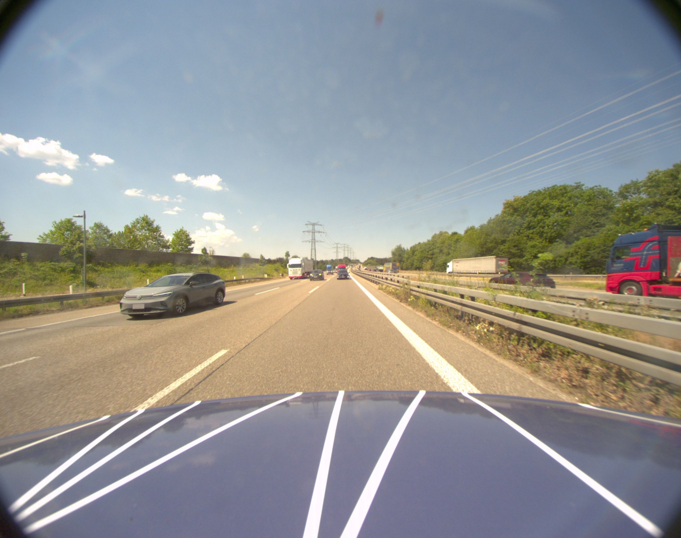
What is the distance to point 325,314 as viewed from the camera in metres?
8.88

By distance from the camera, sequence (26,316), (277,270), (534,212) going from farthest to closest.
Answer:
(277,270) → (534,212) → (26,316)

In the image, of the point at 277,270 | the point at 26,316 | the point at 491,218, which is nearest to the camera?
the point at 26,316

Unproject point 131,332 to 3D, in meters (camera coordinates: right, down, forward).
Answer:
(-6.25, 1.80, 7.10)

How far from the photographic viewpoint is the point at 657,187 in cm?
3311

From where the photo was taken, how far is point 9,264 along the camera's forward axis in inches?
914

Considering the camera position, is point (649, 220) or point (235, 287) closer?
point (235, 287)

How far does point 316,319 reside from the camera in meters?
8.00

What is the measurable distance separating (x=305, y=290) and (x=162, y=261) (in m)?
34.9

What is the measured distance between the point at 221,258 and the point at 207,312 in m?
50.0

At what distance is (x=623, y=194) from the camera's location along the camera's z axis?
37316 mm

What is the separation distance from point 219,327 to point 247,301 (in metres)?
6.40

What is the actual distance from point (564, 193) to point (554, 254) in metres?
17.6

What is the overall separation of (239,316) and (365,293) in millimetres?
8602

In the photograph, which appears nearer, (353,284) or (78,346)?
(78,346)

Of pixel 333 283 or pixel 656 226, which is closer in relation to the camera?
pixel 333 283

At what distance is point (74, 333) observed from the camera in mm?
7217

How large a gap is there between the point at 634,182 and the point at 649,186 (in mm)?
2508

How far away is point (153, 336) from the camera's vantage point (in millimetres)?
6630

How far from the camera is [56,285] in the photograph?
24.8 meters

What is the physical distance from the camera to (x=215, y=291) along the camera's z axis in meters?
11.4

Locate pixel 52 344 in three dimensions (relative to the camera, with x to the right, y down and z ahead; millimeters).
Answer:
(-7461, 1882, 6169)

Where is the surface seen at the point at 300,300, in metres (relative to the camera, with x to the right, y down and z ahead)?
(-2.29, 1.59, 13.14)
